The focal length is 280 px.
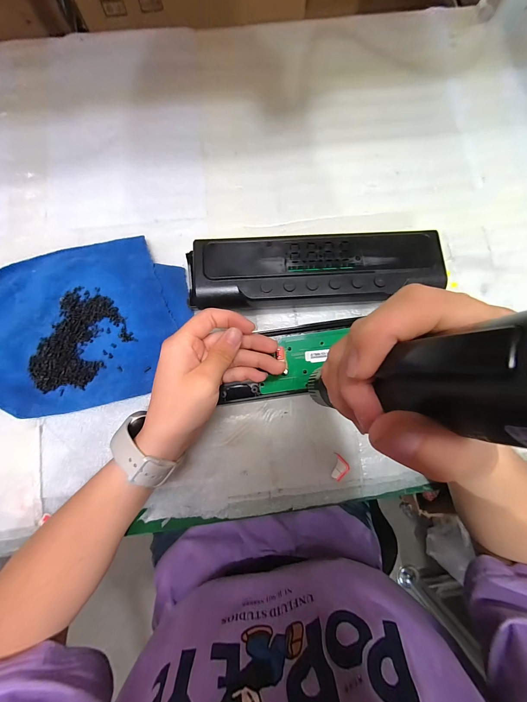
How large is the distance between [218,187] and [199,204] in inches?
1.19

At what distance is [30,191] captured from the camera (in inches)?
12.57

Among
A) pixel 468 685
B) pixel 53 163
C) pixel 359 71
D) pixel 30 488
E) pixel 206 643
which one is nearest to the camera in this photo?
pixel 468 685

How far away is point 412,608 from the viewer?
0.732 ft

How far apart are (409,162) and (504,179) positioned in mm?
109

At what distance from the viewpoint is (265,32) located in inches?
13.85

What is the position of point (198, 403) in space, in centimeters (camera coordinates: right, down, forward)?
(-4.9, 4.0, 21.5)

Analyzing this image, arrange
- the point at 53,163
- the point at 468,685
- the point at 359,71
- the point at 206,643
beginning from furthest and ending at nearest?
the point at 359,71, the point at 53,163, the point at 206,643, the point at 468,685

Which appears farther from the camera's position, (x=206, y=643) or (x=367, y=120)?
(x=367, y=120)

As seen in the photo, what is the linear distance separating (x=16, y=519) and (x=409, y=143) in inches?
23.04

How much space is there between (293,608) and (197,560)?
18.5 cm

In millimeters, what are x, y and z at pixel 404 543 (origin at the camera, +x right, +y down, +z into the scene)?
(500, 684, 1005)

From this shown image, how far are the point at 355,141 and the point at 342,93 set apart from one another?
7.2 cm

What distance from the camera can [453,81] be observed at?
0.351 metres

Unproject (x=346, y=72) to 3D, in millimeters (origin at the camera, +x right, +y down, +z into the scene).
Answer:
(105, -350, 356)

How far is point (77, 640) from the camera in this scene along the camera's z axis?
0.918 meters

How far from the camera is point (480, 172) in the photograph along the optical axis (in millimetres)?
334

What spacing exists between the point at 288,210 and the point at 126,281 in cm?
19.6

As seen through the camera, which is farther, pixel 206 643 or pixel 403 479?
pixel 403 479

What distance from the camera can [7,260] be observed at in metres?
0.306

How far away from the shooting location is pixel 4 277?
29.8 centimetres

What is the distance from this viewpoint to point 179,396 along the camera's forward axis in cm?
21.4

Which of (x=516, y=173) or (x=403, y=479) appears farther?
(x=516, y=173)
